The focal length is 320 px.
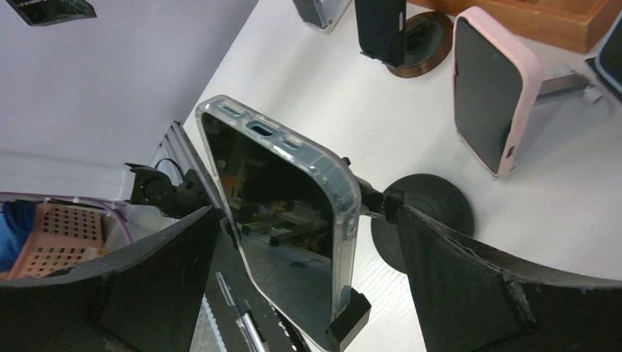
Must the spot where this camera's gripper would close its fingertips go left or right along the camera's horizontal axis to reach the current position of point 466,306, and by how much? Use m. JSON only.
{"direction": "right", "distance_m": 0.043}

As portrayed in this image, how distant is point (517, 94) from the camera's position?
0.638 feet

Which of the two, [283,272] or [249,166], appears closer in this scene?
[249,166]

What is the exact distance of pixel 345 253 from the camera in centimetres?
10.8

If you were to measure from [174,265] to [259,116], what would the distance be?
2.20 inches

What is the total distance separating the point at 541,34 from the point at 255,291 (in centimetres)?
47.6

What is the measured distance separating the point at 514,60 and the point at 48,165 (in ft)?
1.822

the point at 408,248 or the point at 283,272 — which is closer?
the point at 408,248

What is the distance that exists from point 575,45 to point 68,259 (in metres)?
1.104

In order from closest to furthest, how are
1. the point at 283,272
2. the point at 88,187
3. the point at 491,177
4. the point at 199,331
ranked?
the point at 283,272 → the point at 491,177 → the point at 88,187 → the point at 199,331

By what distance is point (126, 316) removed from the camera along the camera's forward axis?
2.96 inches

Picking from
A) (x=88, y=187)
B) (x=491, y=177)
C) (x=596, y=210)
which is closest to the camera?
(x=596, y=210)

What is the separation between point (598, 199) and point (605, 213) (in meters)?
0.012

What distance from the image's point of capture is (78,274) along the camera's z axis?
7.1cm

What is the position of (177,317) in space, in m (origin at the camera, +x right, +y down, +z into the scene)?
(-0.044, 0.047, 0.104)

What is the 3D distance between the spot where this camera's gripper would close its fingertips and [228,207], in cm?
3.9

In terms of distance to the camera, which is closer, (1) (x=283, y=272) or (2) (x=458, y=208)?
(1) (x=283, y=272)

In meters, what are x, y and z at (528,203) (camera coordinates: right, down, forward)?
(0.204, 0.025, 0.293)

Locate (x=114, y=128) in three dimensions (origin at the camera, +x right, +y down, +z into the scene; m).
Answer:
(-0.481, -0.120, 0.778)

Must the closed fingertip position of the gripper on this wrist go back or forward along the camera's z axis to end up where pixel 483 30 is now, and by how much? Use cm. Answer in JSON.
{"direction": "forward", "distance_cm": 4.8}

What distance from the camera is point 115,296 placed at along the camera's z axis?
71 mm

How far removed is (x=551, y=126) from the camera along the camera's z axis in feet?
0.968

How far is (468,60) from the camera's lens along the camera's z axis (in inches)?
9.10

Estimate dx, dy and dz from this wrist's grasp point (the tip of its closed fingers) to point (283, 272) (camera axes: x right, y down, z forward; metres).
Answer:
(-0.011, 0.029, 0.003)

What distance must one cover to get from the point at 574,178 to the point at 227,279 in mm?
478

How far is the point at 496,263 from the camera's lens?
3.15 inches

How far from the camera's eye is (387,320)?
34.6 centimetres
